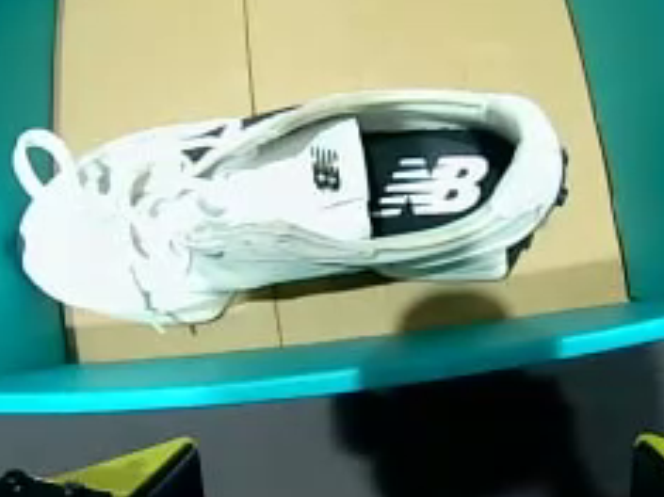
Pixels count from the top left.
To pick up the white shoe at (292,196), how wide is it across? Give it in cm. 7.5 cm
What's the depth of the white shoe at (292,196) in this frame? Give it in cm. 25.0 cm
